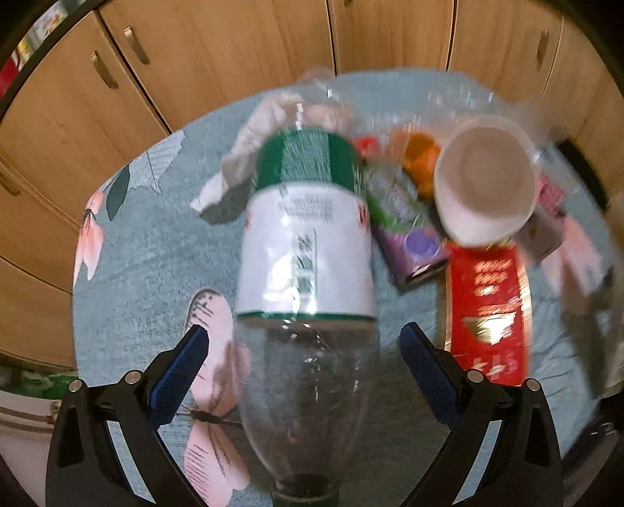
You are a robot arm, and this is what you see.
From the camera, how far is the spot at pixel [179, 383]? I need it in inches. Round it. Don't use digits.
three inches
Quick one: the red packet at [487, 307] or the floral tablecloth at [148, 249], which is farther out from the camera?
the floral tablecloth
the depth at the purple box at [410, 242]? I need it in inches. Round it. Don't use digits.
five inches
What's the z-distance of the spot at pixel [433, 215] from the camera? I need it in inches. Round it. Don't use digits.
six inches
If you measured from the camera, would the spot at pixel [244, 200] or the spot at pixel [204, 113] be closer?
the spot at pixel [244, 200]
